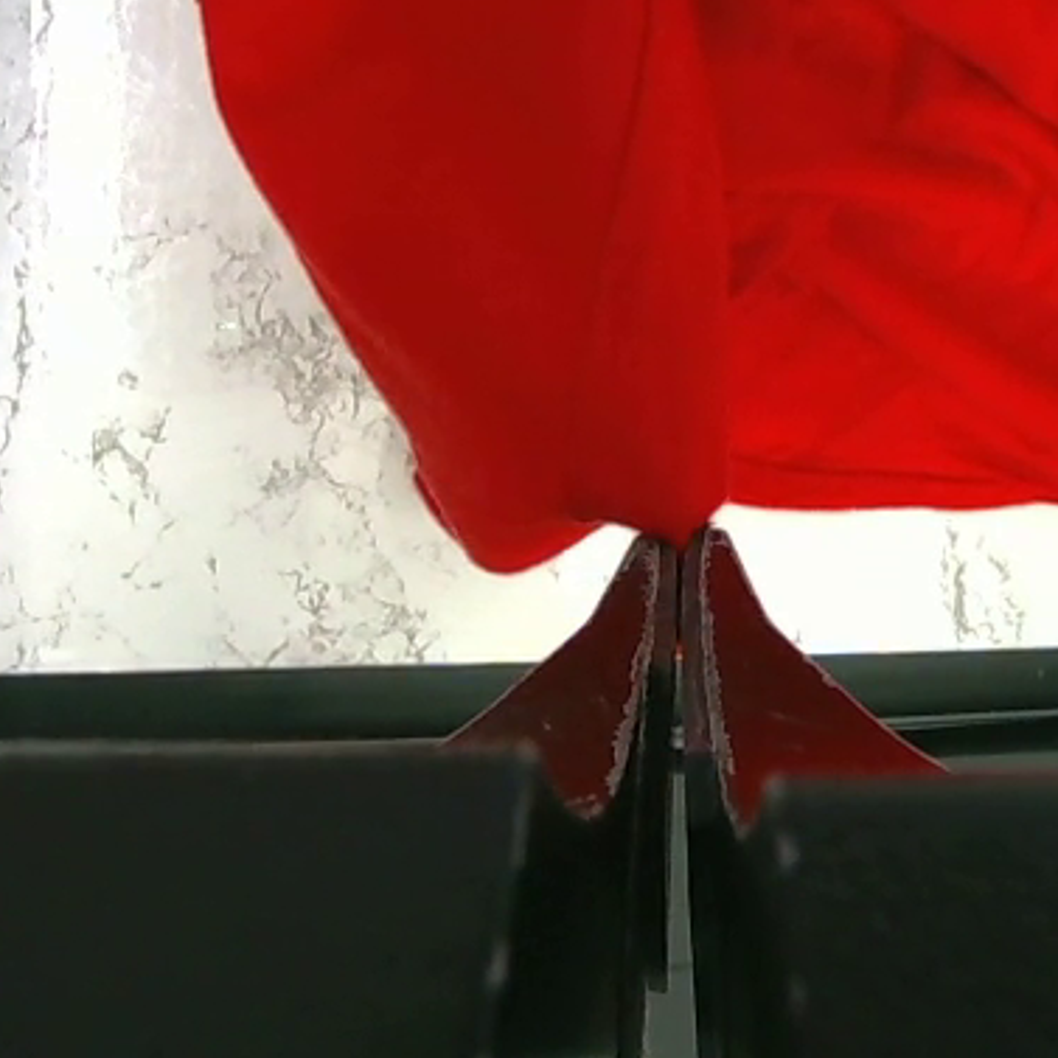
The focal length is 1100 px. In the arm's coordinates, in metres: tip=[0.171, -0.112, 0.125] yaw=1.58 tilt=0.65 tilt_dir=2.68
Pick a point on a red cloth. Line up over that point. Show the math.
Red cloth: at (773, 122)
Going straight down, the gripper lands at: (573, 423)
Error right in the image ≈ 0.057 m
Error up in the image ≈ 0.051 m
Image right, in the arm's axes = (cos(yaw), sin(yaw)) = (cos(1.58), sin(1.58)) = (-0.009, 1.000)
Image up, in the arm's axes = (-sin(yaw), cos(yaw)) = (-1.000, -0.009)
Move = error right × image right + error up × image up = 0.057 × (-0.009, 1.000) + 0.051 × (-1.000, -0.009) = (-0.052, 0.057) m
Target = tip + move = (0.171, -0.112) + (-0.052, 0.057) = (0.119, -0.055) m
Length of the move = √((-0.052)² + 0.057²) = 0.077 m
Lined up before the move (within 0.02 m)? 0.077 ≥ 0.02, so no
